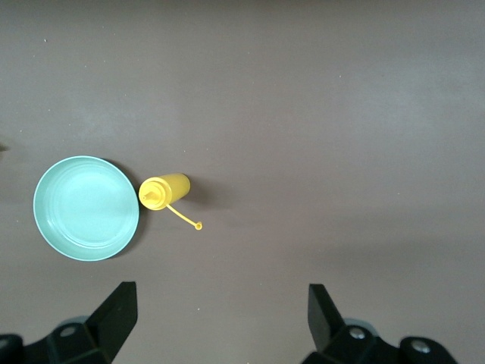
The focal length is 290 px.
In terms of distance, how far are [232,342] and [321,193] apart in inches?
13.66

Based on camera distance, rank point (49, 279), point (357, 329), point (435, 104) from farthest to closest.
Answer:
point (49, 279), point (435, 104), point (357, 329)

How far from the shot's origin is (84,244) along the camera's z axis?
0.564 m

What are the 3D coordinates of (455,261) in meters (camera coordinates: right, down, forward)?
(0.408, 0.150, 0.560)

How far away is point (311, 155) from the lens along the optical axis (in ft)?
1.793

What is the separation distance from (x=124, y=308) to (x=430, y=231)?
0.589 meters

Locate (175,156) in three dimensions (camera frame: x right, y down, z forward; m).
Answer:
(-0.130, -0.050, 0.552)

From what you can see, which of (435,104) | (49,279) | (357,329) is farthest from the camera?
(49,279)

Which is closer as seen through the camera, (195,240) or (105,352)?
(105,352)

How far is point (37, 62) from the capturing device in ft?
1.774

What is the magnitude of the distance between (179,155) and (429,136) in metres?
0.467

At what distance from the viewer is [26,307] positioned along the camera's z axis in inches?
23.19

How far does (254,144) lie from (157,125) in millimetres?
186

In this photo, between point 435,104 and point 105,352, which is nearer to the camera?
point 105,352

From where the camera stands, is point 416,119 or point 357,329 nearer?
point 357,329

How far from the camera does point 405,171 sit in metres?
0.546

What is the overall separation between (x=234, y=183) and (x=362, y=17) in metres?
0.378

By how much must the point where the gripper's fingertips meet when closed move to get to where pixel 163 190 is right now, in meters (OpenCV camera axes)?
(-0.102, -0.049, 0.248)

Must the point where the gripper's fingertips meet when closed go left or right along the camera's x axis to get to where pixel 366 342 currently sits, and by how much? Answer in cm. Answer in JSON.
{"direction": "right", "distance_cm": 5.2}

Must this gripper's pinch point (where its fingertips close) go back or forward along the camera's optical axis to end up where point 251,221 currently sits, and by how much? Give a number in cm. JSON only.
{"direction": "forward", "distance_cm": 39.7}

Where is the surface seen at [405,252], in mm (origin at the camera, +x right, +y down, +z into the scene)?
(310, 134, 559)

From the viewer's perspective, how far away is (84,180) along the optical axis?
555 millimetres

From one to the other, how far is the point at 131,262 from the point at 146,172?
182 millimetres

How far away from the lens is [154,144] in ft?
1.807

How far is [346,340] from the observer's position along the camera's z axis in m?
0.100

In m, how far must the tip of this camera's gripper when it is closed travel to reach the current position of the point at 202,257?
0.422

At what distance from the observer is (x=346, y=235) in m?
0.559
